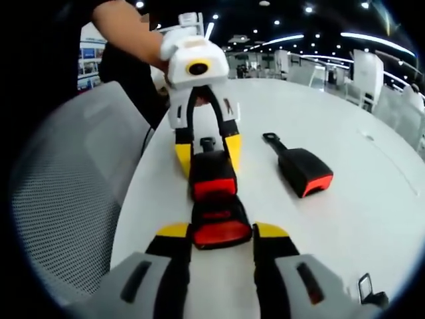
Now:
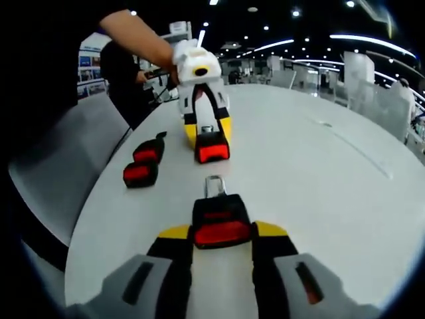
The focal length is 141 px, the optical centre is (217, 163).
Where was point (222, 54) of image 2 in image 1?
[229, 47]
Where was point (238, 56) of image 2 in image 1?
[246, 50]
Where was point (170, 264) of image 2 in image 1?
on the gripper
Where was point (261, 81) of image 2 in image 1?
[270, 75]
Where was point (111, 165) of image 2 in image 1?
[136, 189]
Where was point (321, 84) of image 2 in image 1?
[328, 80]
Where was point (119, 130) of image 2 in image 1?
[136, 130]
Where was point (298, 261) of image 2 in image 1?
on the gripper
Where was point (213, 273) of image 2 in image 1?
moved
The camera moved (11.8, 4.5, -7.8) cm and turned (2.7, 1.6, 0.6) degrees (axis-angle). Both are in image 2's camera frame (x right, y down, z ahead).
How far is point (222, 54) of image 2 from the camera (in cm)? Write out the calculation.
Match in image 1: (229, 47)
Lens distortion: too large to triangulate
Depth by eye ≈ 479.3 cm
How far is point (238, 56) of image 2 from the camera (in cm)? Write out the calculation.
Match in image 1: (246, 50)
Lens distortion: too large to triangulate
Depth by eye ≈ 477.2 cm
